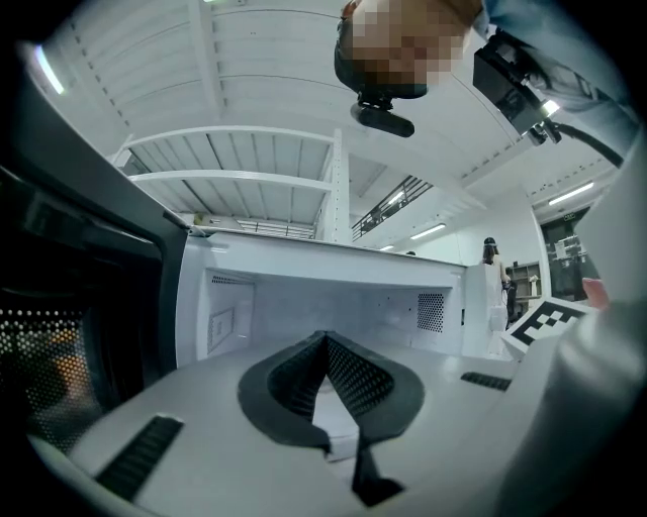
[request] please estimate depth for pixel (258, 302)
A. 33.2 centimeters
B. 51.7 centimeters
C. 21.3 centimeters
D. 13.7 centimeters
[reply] A
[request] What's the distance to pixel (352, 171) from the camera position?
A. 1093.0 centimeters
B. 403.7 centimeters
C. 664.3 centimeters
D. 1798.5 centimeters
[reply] B
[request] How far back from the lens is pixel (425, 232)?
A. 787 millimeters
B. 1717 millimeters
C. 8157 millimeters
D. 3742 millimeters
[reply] D
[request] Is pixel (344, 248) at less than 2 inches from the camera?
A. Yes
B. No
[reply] B
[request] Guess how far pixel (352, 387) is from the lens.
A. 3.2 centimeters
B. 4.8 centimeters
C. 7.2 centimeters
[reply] C
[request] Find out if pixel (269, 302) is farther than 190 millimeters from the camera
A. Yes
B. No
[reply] A
